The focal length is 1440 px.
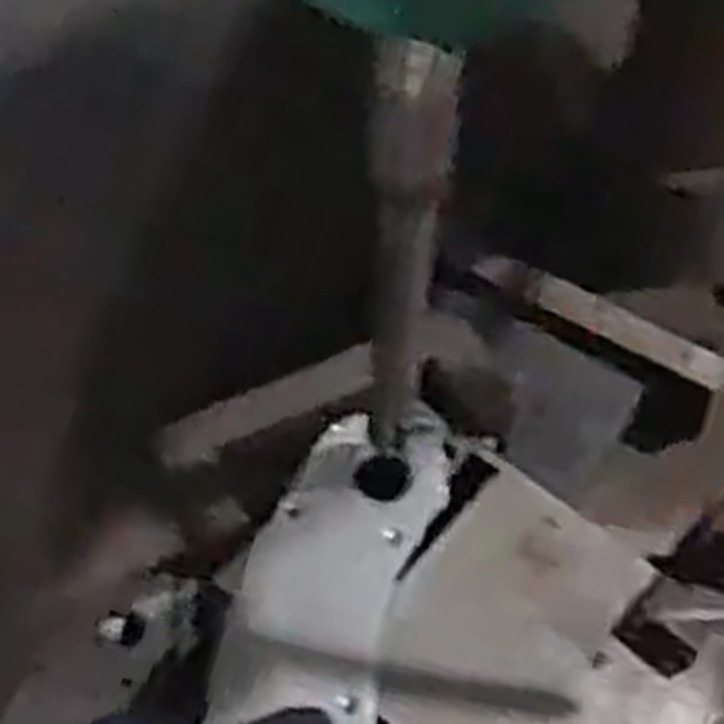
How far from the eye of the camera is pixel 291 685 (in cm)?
52.2

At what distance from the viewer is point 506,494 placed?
1.908 ft

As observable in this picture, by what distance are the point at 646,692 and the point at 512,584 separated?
0.213ft

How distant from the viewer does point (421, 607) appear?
1.797 feet

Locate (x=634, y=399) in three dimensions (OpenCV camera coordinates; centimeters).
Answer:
(12.6, 1.7, 66.1)

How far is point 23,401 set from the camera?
0.86 meters

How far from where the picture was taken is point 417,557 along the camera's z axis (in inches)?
22.04

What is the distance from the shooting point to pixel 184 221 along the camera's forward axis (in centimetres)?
88.4

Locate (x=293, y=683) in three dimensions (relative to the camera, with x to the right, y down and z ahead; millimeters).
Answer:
(-25, 117, 523)

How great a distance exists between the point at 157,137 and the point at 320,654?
437 mm

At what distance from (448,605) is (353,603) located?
37mm

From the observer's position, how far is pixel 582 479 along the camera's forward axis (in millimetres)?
657

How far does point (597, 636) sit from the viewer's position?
54.6 centimetres

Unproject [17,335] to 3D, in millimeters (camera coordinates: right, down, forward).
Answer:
(-204, -15, 863)

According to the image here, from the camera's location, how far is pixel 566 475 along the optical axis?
0.66m
